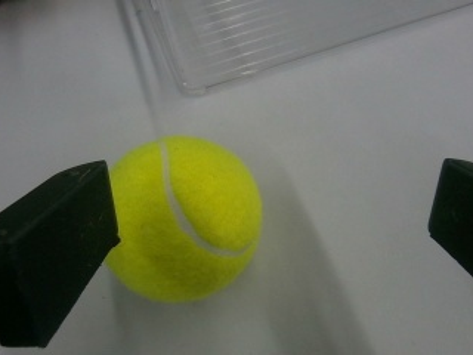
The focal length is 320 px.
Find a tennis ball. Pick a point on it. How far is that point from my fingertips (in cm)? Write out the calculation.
Where the fingertips would meet: pixel (274, 196), depth ≈ 11.2 cm
Tennis ball: pixel (185, 190), depth ≈ 10.8 cm
Forward = object depth − fingertip depth = 10.8 − 11.2 = -0.4 cm
Right of the fingertips ≈ -3.0 cm
Down from the fingertips ≈ -0.2 cm
Distance = √(forward² + right² + down²) = √((-0.4)² + (-3.0)² + (-0.2)²) = 3.0 cm
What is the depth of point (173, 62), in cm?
22.6
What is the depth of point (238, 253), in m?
0.117
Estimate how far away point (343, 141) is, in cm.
19.0
